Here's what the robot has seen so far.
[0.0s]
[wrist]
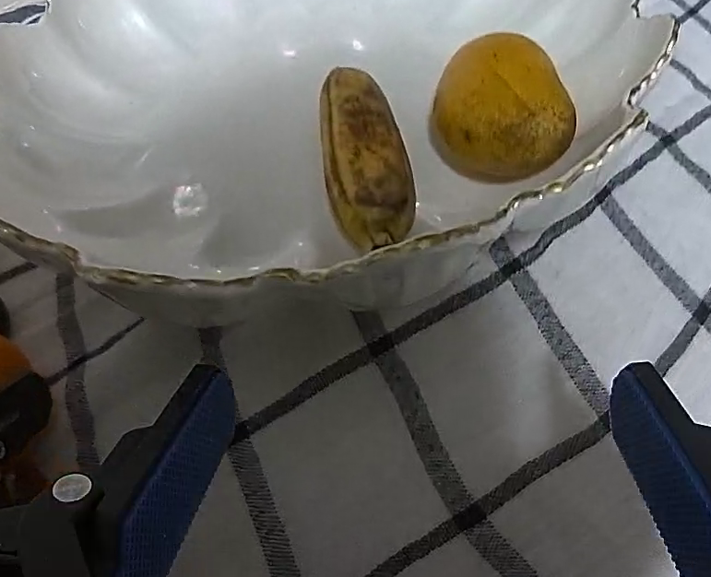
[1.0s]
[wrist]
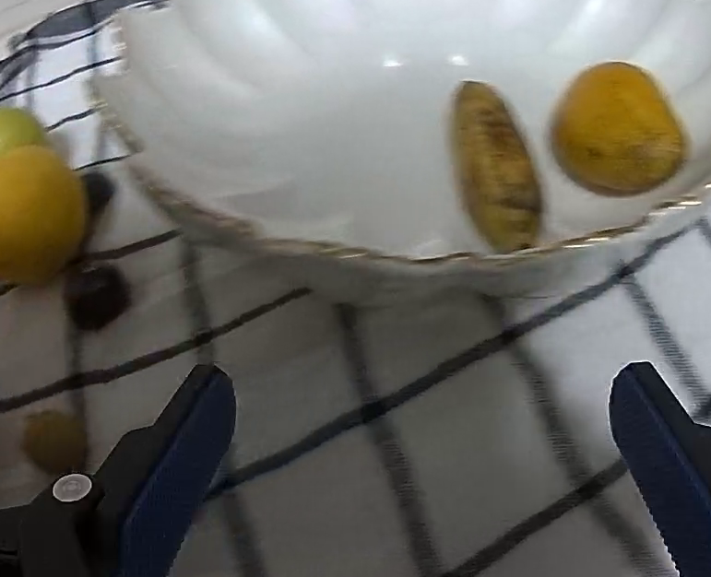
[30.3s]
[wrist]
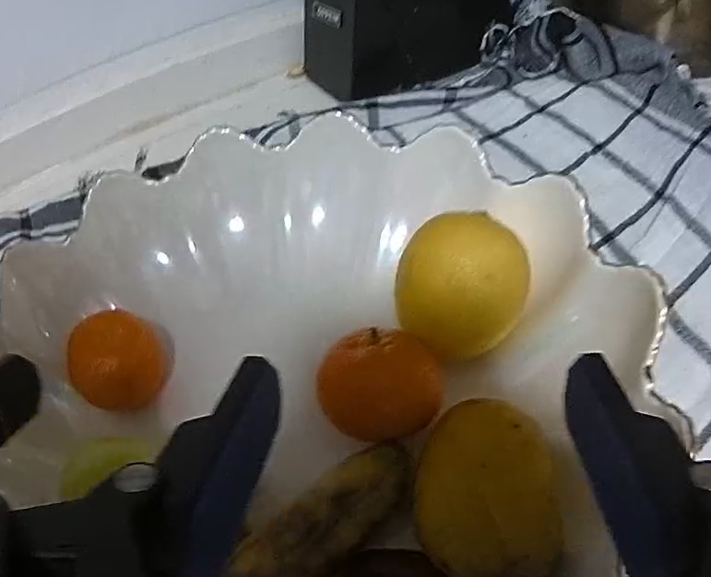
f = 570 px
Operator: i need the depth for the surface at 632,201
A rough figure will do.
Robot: Approx. 31 cm.
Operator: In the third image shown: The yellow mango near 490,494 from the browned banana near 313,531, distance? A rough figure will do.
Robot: Approx. 6 cm.
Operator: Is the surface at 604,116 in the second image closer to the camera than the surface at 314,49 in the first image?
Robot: Yes.
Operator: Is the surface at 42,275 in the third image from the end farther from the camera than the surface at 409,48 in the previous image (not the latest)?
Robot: No.
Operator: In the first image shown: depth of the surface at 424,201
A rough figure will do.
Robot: Approx. 20 cm.
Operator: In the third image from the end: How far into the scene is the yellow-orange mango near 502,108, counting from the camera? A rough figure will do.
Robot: Approx. 17 cm.
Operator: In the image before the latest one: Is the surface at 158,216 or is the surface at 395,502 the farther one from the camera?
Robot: The surface at 158,216.
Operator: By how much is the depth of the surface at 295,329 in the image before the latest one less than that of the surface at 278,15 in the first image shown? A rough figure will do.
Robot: 8 cm.
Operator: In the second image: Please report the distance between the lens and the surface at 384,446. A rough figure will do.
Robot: Approx. 17 cm.
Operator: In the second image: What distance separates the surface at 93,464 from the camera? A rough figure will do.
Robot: Approx. 18 cm.
